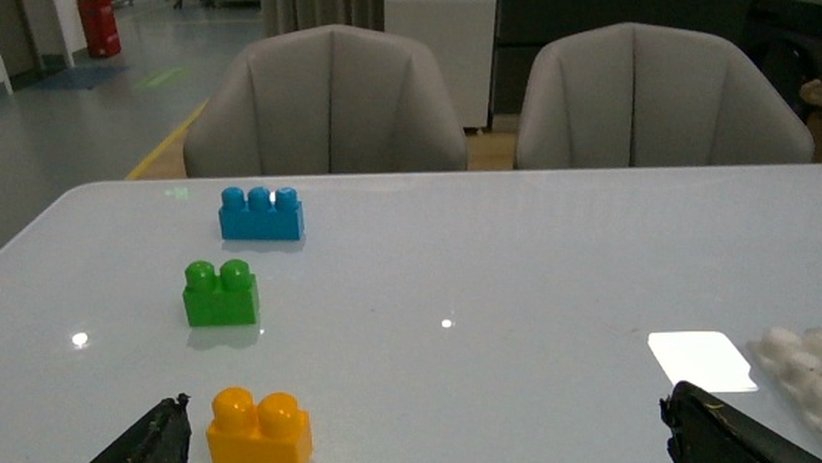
If I wanted my jaws lined up with the small plastic yellow block at (265, 440), how far would I slide sideways?
[A] 2.7 in to the left
[B] 2.7 in to the right

[A] 2.7 in to the left

Distance from the jaw tips to the small plastic yellow block at (265, 440) along the approach axis?
[A] 17.0 in
[B] 25.1 in
[C] 7.8 in
[D] 11.5 in

[C] 7.8 in

